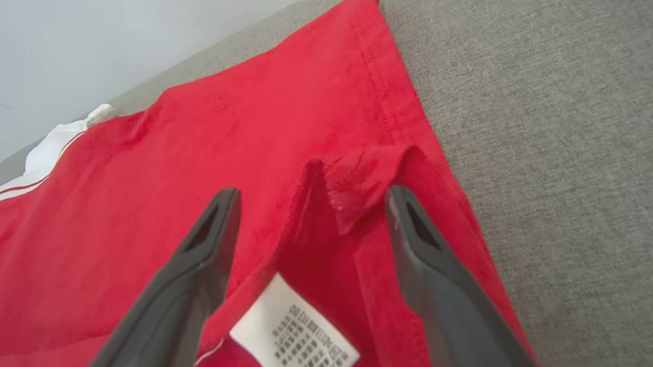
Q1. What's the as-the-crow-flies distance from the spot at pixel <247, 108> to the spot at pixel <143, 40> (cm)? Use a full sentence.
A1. As the crow flies, the spot at pixel <247, 108> to the spot at pixel <143, 40> is 36.7 centimeters.

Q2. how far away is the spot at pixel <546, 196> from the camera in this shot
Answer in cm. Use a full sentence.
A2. The spot at pixel <546, 196> appears at a camera distance of 12.8 centimeters.

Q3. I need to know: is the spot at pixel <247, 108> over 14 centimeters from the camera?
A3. Yes.

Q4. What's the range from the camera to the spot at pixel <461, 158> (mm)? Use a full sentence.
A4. The camera sees the spot at pixel <461, 158> at a depth of 148 millimeters.

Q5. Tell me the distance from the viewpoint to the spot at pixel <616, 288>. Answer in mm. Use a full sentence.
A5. In camera coordinates, the spot at pixel <616, 288> has a depth of 109 millimeters.

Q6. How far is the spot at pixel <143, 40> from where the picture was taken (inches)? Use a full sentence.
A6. The depth of the spot at pixel <143, 40> is 19.6 inches.

